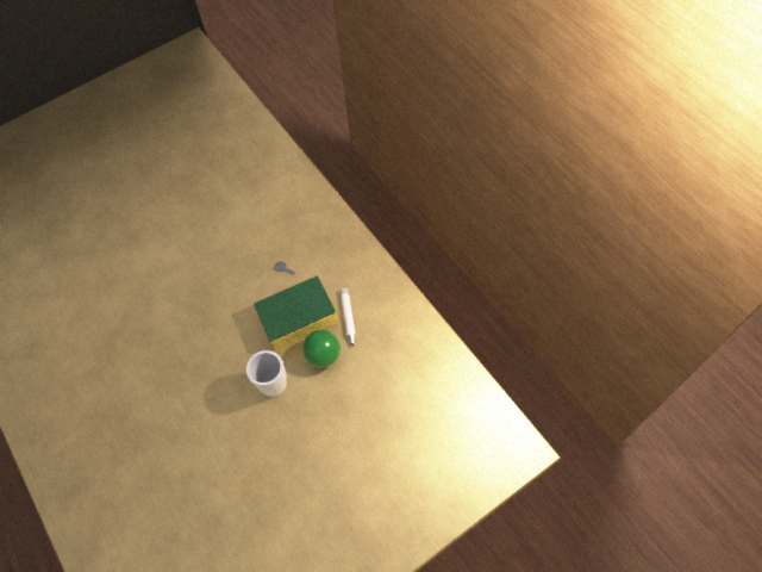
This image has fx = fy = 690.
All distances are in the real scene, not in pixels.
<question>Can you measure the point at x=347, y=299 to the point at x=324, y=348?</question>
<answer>111 mm</answer>
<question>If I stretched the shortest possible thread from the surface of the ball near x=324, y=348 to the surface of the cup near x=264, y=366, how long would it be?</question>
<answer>34 mm</answer>
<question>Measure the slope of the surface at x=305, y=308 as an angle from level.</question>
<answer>0 deg</answer>
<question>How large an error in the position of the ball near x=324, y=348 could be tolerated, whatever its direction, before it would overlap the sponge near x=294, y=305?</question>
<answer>13 mm</answer>
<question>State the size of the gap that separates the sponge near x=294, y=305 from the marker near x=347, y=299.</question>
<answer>11 mm</answer>
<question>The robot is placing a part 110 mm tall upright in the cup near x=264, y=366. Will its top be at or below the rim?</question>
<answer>no</answer>
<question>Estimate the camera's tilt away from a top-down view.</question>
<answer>28 deg</answer>
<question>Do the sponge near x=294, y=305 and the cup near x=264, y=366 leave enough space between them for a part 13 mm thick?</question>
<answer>yes</answer>
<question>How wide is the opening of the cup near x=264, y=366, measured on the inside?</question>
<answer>45 mm</answer>
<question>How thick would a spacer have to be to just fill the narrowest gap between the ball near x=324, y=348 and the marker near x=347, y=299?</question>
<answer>21 mm</answer>
